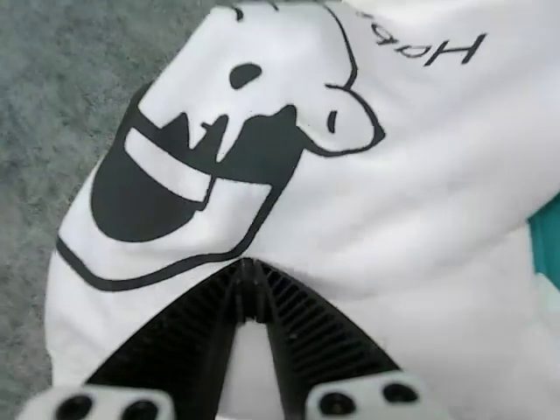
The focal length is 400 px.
From the viewpoint of this photo, the point at (x=387, y=404) is 7.2 centimetres away.
From the viewpoint of this photo, the point at (x=333, y=359) is 8.6 centimetres away.
From the viewpoint of this photo, the point at (x=203, y=301) is 10.7 centimetres away.
From the viewpoint of this photo, the point at (x=64, y=395) is 7.3 centimetres away.
From the viewpoint of this photo, the point at (x=204, y=289) is 11.3 centimetres away.
From the viewpoint of this photo, the point at (x=154, y=395) is 7.4 centimetres away.
The distance between the lens and the point at (x=44, y=402) is 7.1 centimetres.
